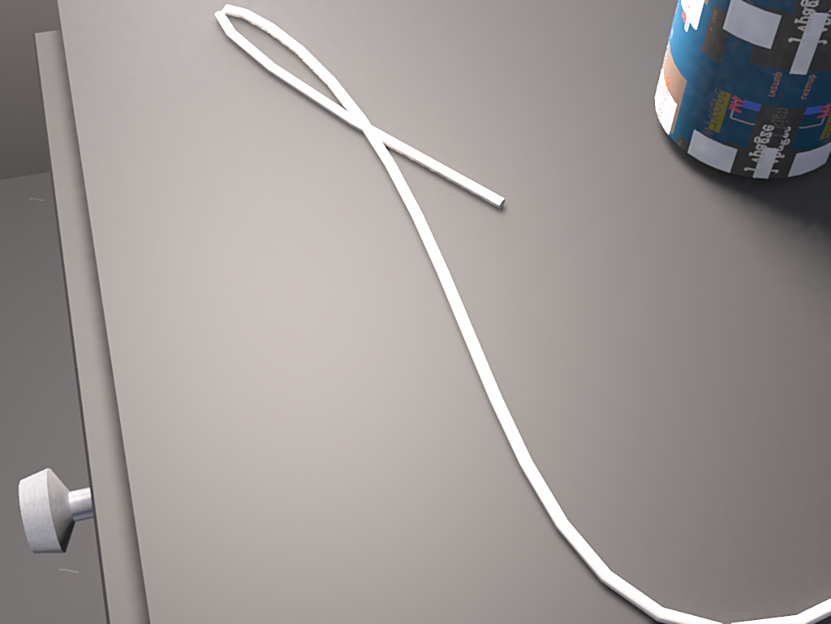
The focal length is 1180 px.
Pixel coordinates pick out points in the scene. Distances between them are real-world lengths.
> Compute the norm of the vector from the spot at (x=291, y=492) to the spot at (x=361, y=63).
0.166 m.
> does the spot at (x=325, y=418) sit further than 0.1 m away from the lens
Write 1 for yes and 0 for no.
1
> Please give distance of the spot at (x=433, y=458) from the spot at (x=671, y=396).
0.068 m.
